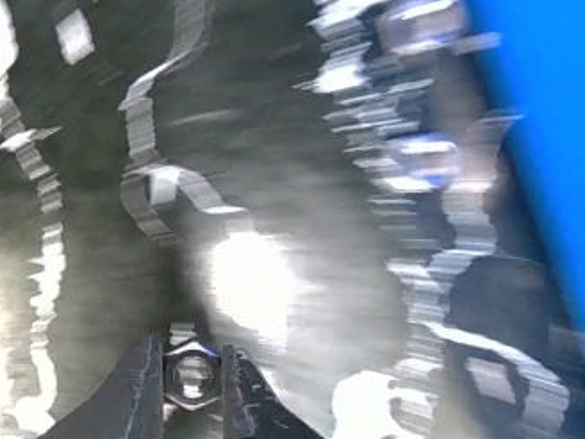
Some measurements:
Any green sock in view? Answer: nope
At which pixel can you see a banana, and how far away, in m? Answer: not in the image
Would you say point (x=200, y=282) lies more than 0.44 meters from where the camera is? Answer: nope
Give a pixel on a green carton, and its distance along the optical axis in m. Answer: no green carton in this image
